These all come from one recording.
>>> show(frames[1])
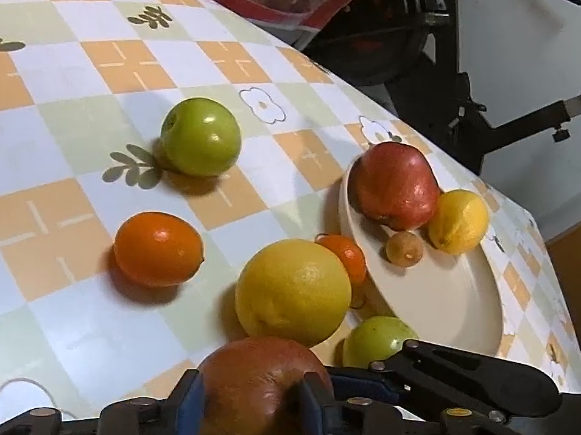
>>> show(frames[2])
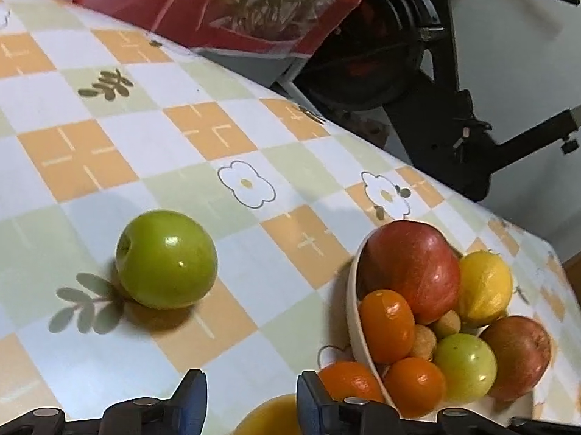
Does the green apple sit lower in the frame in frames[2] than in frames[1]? yes
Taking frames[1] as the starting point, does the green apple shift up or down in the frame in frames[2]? down
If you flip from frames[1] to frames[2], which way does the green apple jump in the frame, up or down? down
